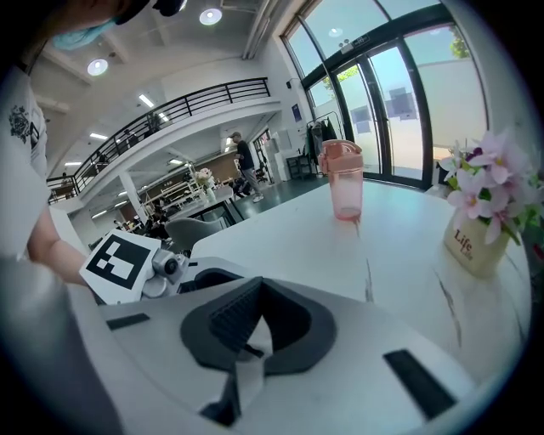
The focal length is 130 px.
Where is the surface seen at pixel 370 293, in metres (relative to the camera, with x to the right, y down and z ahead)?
(0.141, 0.103, 0.130)

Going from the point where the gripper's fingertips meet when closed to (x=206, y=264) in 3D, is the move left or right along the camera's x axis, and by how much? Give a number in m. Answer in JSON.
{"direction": "left", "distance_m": 0.074}

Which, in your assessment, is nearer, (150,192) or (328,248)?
(328,248)

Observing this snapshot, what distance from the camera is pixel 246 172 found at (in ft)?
9.624

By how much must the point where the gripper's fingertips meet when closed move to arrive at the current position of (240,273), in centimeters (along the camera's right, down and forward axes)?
(-2.7, 2.4, 5.7)

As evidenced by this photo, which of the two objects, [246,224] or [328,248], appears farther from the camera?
[246,224]

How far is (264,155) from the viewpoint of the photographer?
4.806m

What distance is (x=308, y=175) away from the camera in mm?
3662

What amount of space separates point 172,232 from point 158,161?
5216 mm

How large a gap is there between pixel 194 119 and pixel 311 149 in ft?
10.341

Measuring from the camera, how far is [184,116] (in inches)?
108.47

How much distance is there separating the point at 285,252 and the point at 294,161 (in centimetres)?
408.3

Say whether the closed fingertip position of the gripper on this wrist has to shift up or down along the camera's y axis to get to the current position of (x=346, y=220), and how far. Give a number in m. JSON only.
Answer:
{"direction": "up", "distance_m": 0.045}

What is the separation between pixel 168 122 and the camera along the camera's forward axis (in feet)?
8.781

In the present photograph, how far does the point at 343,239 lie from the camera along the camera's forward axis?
239 mm

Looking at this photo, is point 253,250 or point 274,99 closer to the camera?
point 253,250

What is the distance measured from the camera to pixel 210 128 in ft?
10.712

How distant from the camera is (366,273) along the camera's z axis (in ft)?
0.512

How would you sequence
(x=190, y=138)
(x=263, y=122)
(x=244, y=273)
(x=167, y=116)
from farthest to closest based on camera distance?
(x=263, y=122)
(x=190, y=138)
(x=167, y=116)
(x=244, y=273)

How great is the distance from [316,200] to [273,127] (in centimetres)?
501.0

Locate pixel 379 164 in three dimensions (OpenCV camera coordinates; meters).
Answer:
(2.165, -1.004, 1.863)

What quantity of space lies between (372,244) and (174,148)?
5.378 metres

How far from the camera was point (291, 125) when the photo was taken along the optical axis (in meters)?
3.310

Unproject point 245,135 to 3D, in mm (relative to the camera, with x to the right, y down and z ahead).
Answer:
(-828, -3384, 4765)

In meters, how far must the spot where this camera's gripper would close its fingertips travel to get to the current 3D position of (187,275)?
0.097

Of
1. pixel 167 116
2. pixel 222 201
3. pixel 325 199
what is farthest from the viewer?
pixel 167 116

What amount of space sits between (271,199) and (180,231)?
238.7 cm
